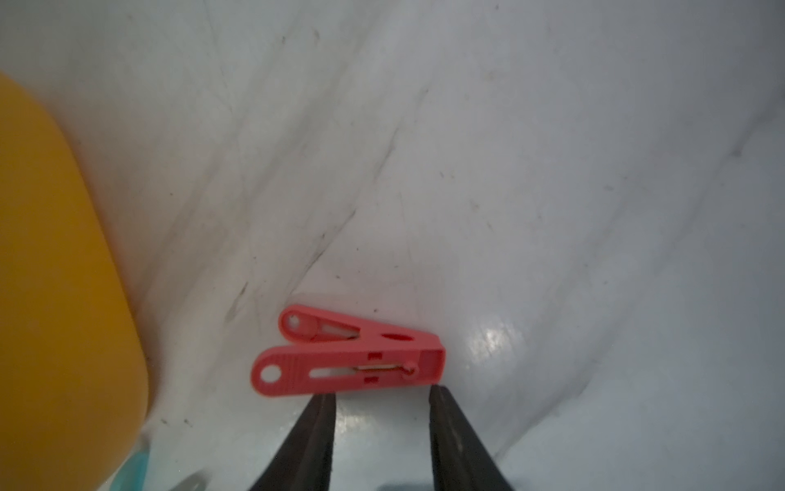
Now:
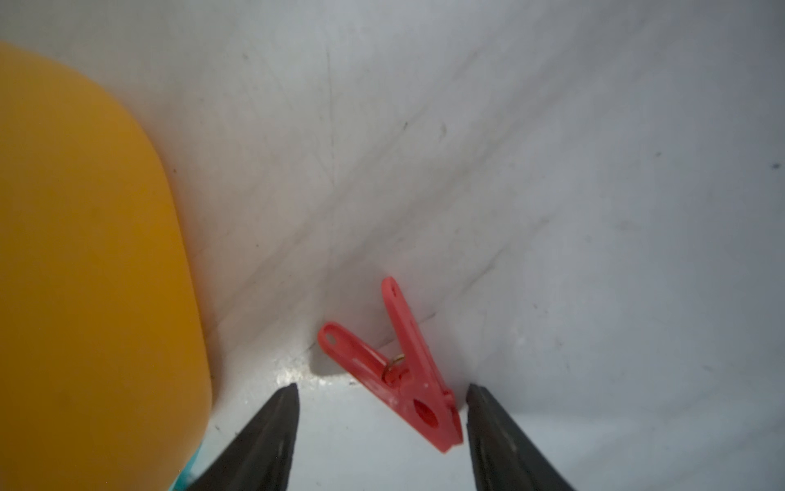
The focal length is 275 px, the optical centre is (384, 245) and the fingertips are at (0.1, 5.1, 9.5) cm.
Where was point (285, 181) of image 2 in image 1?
[187, 121]
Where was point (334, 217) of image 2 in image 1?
[239, 143]
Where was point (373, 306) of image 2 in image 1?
[295, 223]
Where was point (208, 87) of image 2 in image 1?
[101, 53]
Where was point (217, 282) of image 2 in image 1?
[138, 246]
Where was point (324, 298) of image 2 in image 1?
[247, 230]
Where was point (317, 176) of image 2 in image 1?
[215, 107]
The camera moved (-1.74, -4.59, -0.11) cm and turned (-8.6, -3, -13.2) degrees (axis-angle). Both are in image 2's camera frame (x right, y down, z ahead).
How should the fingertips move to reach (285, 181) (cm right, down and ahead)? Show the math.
Same point in image 1: (187, 121)
Lens distortion: small
With the camera's turn undone = (187, 121) rotated by (8.6, 3, 13.2) degrees = (230, 29)
Shift in y = 29 - 181 = -152 px
Pixels from centre = 29 - 245 = -216 px
Depth = (focal length * move down - pixels from centre * move ahead) / shift = (275 * (-4.59) - (-216) * (-0.11)) / (-152) = (-1262.25 - 23.76) / (-152) = -1286.01 / (-152) = 8.5 cm
Right of the camera ~ -3.0 cm
Down from the camera ~ -1.8 cm
From the fingertips = (right, down, depth) - fingertips = (-3.0, -1.8, 8.5) - (0.1, 5.1, 9.5) = (-3.1, -6.9, -1.0) cm
If I closed now, would that point be between the fingertips? no
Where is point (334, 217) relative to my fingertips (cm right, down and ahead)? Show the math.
Same point in image 1: (239, 143)
Lens distortion: small
With the camera's turn undone = (239, 143) rotated by (8.6, 3, 13.2) degrees = (279, 65)
Shift in y = 65 - 217 = -152 px
Pixels from centre = 65 - 245 = -180 px
Depth = (focal length * move down - pixels from centre * move ahead) / shift = (275 * (-4.59) - (-180) * (-0.11)) / (-152) = (-1262.25 - 19.8) / (-152) = -1282.05 / (-152) = 8.4 cm
Right of the camera = (x - centre x) * depth / focal length = (334 - 384) * 8.4 / 275 = -1.5 cm
Down from the camera = (y - centre y) * depth / focal length = (217 - 245) * 8.4 / 275 = -0.9 cm
From the fingertips = (right, down, depth) - fingertips = (-1.5, -0.9, 8.4) - (0.1, 5.1, 9.5) = (-1.6, -6.0, -1.1) cm
If I closed now, would that point be between the fingertips? no
